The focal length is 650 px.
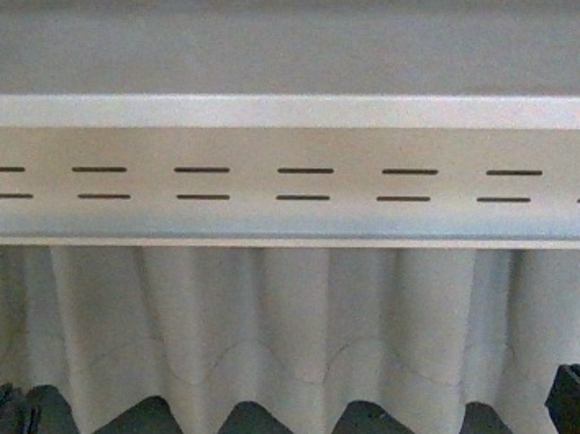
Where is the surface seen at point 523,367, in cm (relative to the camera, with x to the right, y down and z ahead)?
(26.1, 17.1, 76.5)

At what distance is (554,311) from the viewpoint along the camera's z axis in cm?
77.4

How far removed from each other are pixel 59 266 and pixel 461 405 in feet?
1.581

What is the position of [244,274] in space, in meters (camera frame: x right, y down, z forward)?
(-0.056, 0.070, 0.792)

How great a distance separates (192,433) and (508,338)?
15.27 inches

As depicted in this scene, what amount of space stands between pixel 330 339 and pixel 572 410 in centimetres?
70.9

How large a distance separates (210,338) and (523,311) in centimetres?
36.9

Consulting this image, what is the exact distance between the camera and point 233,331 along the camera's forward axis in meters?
0.793

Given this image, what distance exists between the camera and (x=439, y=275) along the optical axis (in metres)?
0.762

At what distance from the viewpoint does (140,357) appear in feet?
2.473

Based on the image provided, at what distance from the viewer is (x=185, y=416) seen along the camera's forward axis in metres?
0.728

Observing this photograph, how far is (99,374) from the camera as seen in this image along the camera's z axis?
73.3 cm

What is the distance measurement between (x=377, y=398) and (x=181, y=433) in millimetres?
230

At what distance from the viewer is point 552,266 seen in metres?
0.759

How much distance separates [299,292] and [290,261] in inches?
1.80

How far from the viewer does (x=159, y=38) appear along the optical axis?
43.7cm

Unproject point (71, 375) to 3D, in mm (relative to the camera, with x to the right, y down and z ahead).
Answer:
(-251, 183, 721)

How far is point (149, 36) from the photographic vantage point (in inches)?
17.32
